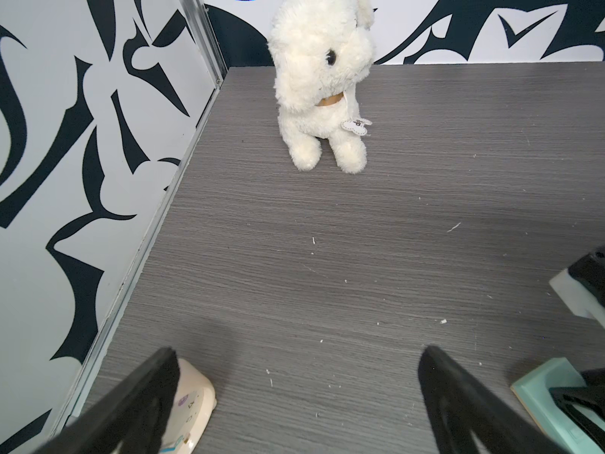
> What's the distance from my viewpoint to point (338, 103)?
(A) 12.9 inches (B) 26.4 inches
A
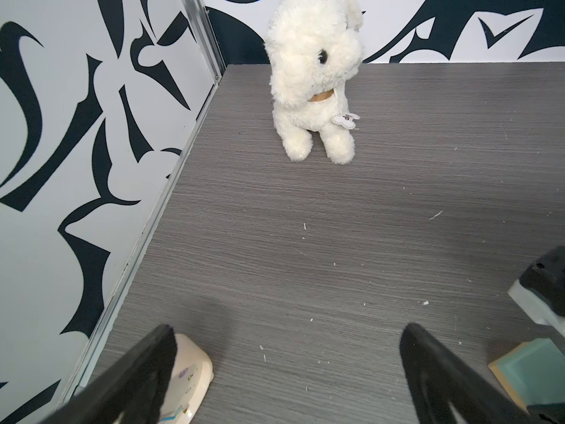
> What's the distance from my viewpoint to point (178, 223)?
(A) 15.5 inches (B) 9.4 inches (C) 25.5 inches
A
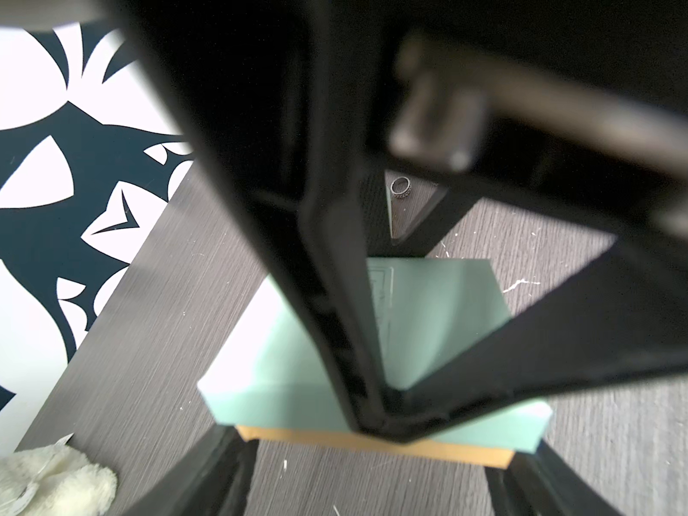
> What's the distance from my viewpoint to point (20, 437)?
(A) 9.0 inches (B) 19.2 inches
B
